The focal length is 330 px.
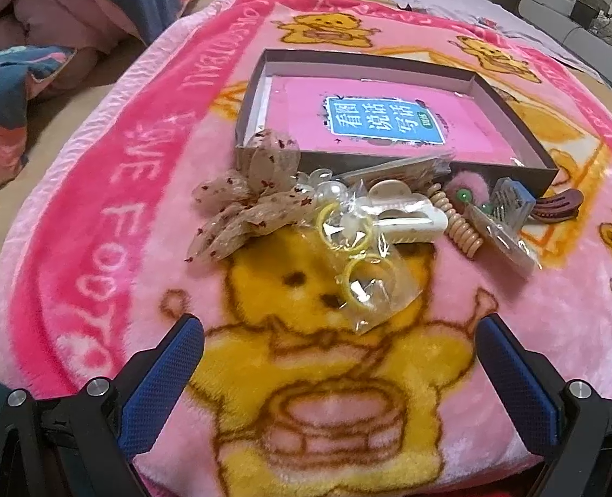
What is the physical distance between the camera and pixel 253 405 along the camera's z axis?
0.173m

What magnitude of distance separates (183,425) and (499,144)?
0.408 m

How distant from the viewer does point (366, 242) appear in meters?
0.203

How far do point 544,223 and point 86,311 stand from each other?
1.284ft

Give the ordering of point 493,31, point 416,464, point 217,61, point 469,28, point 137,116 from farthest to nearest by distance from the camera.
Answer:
point 493,31 > point 469,28 > point 217,61 > point 137,116 > point 416,464

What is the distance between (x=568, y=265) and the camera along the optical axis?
0.751ft

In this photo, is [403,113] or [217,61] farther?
[217,61]

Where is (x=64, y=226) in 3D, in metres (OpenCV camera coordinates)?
(-0.206, -0.015, 0.228)

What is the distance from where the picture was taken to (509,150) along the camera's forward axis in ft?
1.064

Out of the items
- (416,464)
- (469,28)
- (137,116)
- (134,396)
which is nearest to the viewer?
(134,396)

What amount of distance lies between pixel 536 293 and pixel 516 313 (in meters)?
0.030

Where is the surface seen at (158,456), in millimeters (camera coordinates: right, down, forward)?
(-93, 127, 160)

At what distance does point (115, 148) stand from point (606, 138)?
2.544 ft

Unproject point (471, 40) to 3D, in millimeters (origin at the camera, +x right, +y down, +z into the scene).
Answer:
(381, -490, 601)

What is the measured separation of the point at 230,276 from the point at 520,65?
763 mm

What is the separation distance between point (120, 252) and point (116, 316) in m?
0.055

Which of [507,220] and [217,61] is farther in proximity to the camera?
[217,61]

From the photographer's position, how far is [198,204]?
9.92 inches

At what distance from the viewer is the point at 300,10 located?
23.57 inches

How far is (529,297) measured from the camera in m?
0.209

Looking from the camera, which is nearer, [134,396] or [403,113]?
[134,396]

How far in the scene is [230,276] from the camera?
213 millimetres

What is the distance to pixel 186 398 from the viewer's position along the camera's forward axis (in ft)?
0.572
